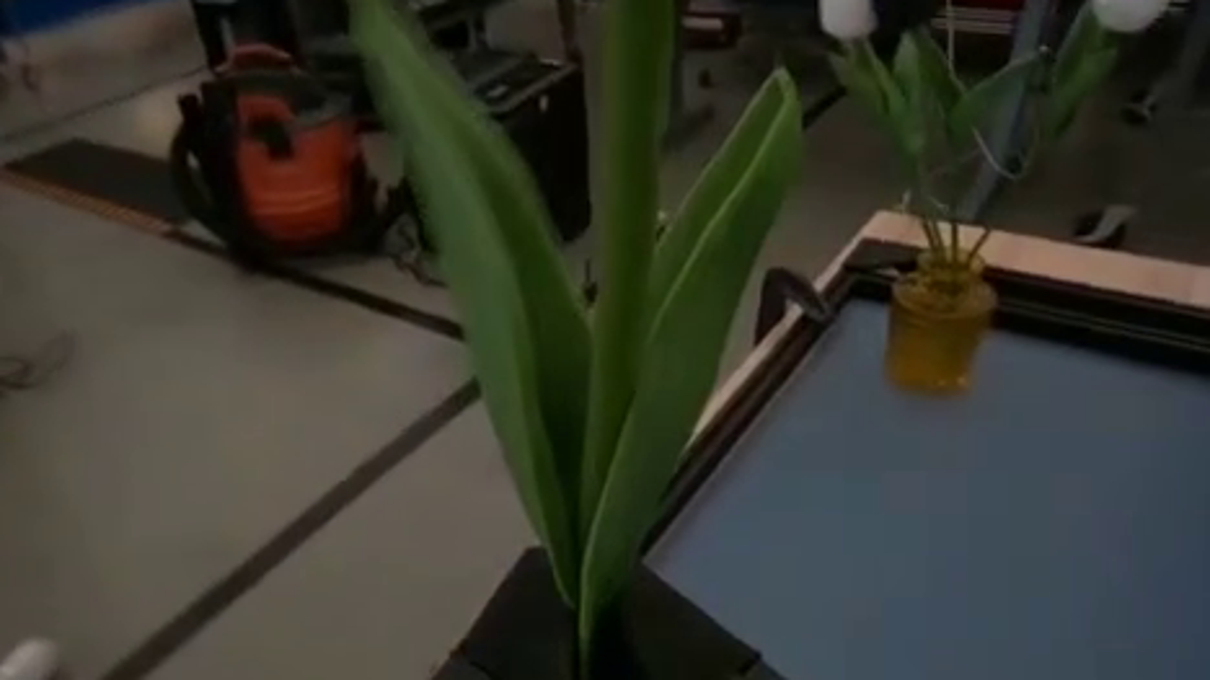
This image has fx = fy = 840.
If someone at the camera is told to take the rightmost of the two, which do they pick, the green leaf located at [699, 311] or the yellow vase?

The yellow vase.

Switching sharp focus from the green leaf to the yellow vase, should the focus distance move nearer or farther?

Farther.

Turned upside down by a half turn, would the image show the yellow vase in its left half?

Yes.

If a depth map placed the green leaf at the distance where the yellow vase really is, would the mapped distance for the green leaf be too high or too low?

Too high.

